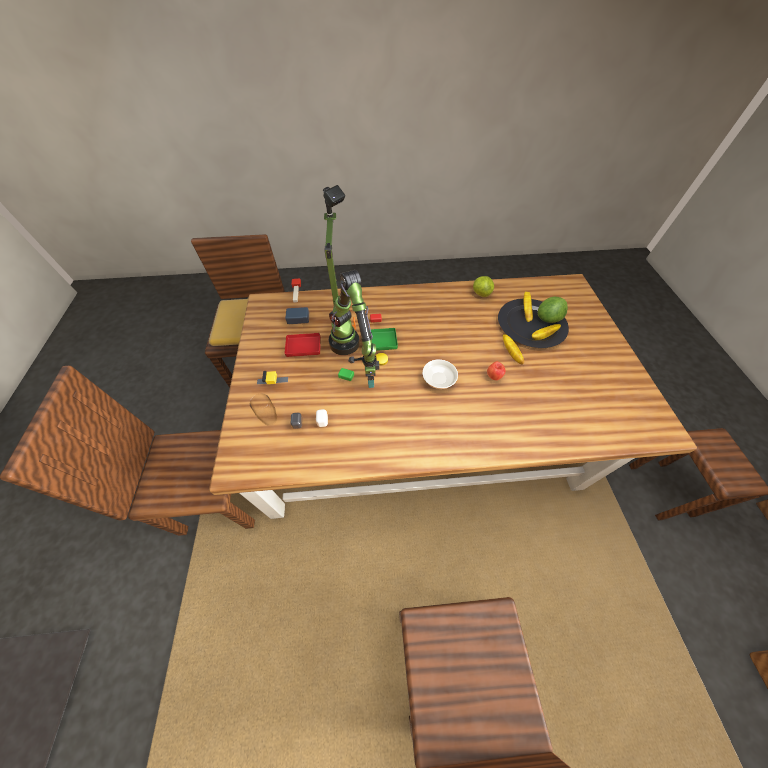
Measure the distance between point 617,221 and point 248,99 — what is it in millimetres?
3517

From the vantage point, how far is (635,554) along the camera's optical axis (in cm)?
196.4

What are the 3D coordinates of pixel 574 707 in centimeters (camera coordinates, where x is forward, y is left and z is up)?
(159.5, -91.0, -154.5)

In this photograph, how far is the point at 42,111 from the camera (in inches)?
91.26

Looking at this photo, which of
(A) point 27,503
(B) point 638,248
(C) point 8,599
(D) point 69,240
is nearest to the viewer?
(C) point 8,599

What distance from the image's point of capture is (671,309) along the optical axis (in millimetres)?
3146

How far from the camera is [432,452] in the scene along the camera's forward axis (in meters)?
1.518

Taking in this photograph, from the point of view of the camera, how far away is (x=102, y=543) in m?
2.022

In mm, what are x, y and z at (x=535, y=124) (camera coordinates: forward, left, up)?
(2642, -1198, 2053)

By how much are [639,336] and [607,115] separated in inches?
70.78

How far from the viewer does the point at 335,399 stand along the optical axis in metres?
1.679

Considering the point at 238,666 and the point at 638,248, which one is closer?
the point at 238,666

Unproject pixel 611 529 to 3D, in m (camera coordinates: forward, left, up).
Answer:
(2.041, -1.390, -0.889)

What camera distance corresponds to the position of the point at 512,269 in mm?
3489

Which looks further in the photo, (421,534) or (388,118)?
(388,118)

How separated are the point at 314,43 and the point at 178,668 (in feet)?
12.180

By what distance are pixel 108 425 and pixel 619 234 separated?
461.5 centimetres

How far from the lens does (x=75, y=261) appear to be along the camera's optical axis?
3244 millimetres

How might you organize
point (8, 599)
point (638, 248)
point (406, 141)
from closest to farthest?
point (8, 599) → point (406, 141) → point (638, 248)

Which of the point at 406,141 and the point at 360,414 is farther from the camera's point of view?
the point at 406,141

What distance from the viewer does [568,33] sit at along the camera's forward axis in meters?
2.229

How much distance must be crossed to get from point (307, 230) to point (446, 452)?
2647mm

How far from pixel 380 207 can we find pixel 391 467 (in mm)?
2555
